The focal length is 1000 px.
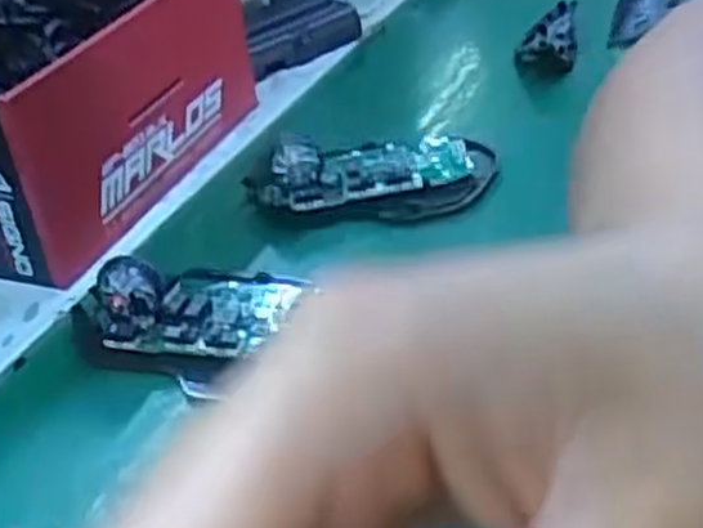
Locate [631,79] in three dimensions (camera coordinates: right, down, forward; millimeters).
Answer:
(89, -59, 316)

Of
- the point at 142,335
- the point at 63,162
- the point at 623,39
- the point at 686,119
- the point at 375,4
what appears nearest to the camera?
the point at 686,119

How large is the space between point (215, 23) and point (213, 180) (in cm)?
8.9

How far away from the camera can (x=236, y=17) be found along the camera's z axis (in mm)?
557

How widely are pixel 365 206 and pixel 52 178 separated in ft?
0.446

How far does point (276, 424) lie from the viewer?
0.110 metres

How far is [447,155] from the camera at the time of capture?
482 mm

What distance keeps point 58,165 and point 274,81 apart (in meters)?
0.202

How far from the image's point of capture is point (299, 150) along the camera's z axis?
465 mm

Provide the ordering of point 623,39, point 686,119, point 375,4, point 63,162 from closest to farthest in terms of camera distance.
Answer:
point 686,119
point 63,162
point 623,39
point 375,4

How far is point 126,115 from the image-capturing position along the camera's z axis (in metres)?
0.463

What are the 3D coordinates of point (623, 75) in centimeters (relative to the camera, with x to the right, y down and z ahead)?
(8.7, -6.0, 31.8)

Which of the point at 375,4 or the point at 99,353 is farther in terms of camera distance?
the point at 375,4

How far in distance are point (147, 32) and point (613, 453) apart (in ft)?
1.321

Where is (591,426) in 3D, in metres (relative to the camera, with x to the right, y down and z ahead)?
(0.029, 0.020, 0.120)

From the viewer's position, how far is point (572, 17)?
603 millimetres

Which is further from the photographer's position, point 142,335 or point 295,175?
point 295,175

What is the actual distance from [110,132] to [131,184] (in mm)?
30

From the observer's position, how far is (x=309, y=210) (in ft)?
1.521

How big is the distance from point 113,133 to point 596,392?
0.370 m

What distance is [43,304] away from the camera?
43.0 cm

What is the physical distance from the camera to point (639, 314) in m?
0.133
